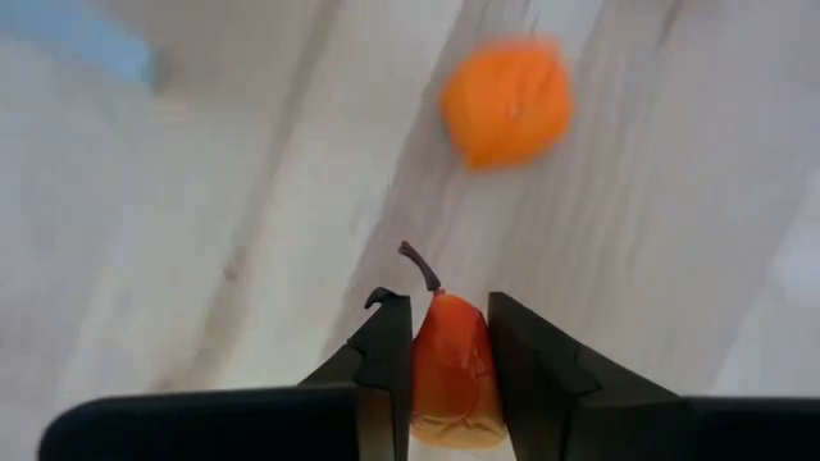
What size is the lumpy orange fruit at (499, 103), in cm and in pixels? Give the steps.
True span ≈ 4.1 cm
Opposite edges: (443, 115), (569, 90)
Span in the image = √((569 - 443)² + (115 - 90)²) = 128 px
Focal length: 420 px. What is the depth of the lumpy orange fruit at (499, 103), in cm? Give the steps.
Distance = focal length · true span / span in the image = 420 · 4.1 / 128 = 13.5 cm
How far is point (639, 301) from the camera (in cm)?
15.9
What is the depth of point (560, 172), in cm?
15.7
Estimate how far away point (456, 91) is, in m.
0.14
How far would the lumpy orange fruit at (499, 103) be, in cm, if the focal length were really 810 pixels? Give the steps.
Distance = focal length · true span / span in the image = 810 · 4.1 / 128 = 25.9 cm
